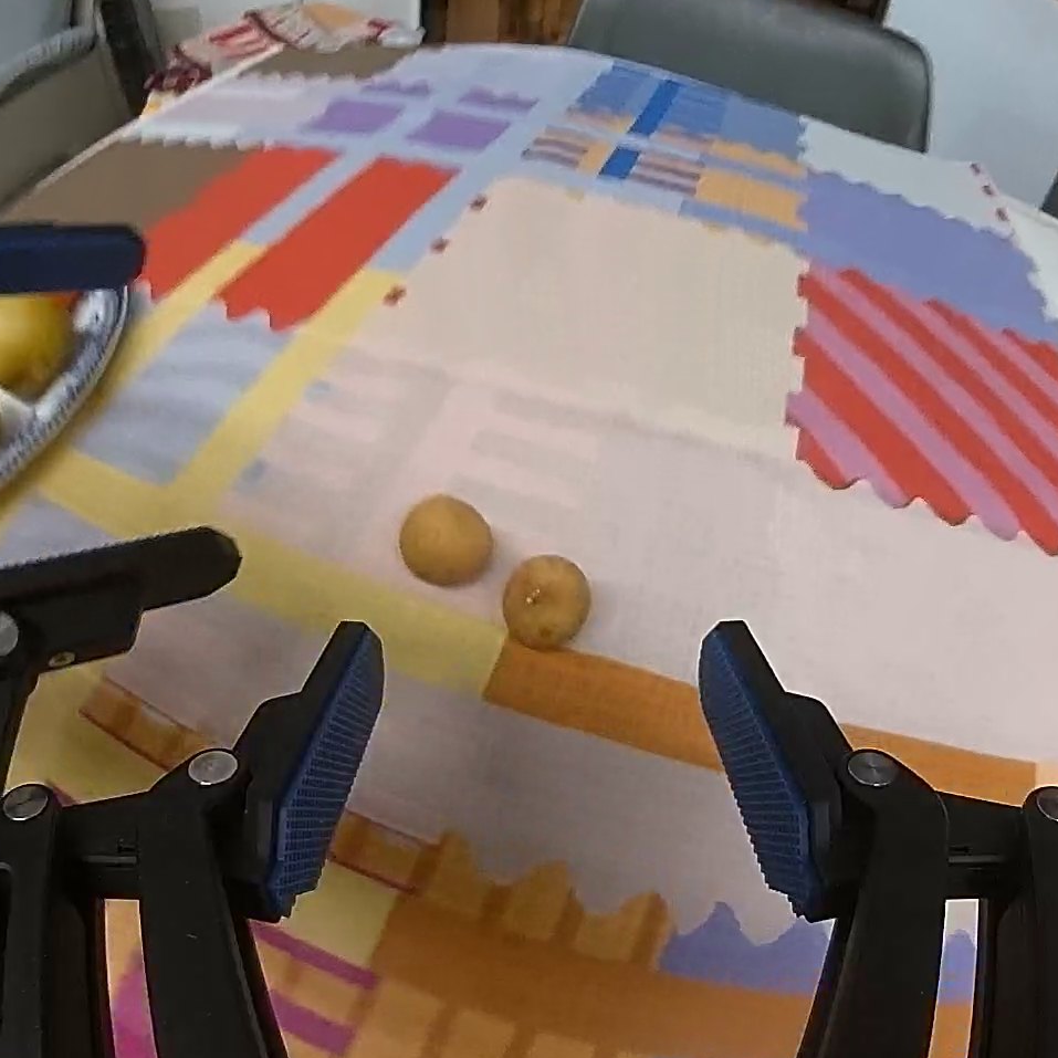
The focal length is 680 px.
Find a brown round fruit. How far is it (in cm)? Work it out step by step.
Position in the image: (448, 541)
Edge pixels: (403, 520), (488, 563)
Apparent size = √((488 − 403)² + (563 − 520)²) = 95 px
True size ≈ 2.9 cm
Depth = focal length × true size / apparent size = 680 × 2.9 / 95 = 20.8 cm
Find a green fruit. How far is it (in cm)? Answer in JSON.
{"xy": [23, 336], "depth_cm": 22.8}
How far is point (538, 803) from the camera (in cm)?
17.1
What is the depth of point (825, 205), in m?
0.42
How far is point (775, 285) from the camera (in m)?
0.34
